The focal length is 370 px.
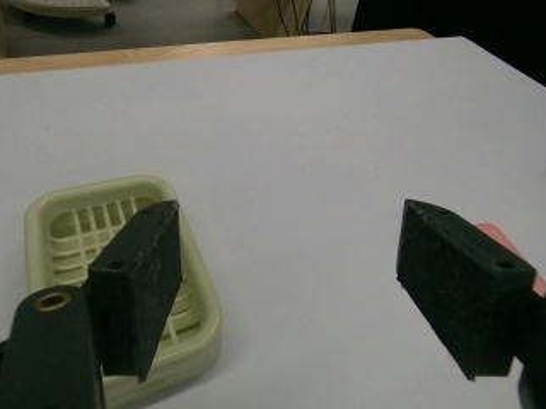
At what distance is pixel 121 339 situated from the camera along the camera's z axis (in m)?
0.068

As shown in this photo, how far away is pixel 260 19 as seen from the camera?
1.885 metres

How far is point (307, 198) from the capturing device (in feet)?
0.958

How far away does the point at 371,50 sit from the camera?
511 mm

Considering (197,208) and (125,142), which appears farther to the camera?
(125,142)

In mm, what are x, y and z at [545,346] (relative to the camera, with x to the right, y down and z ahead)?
(45, 24, 65)

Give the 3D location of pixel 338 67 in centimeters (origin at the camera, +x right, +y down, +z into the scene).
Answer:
(8.0, -16.8, 45.8)

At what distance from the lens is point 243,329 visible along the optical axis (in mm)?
211

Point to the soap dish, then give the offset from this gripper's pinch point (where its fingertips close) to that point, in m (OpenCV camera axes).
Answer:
[82,227], offset (-0.121, 0.008, 0.108)

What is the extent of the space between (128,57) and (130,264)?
1.381 ft

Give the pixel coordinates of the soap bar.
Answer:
(505, 244)

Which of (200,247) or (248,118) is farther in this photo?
(248,118)

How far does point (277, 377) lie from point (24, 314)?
16.2 centimetres

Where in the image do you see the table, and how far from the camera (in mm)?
(290, 128), 350 mm

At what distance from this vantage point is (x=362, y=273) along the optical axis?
0.832 feet

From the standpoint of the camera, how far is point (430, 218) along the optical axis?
3.60 inches

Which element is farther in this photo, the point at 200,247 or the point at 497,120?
the point at 497,120

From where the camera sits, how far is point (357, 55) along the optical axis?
0.492 meters

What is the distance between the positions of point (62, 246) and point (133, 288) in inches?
6.70

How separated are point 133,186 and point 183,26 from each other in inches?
74.37
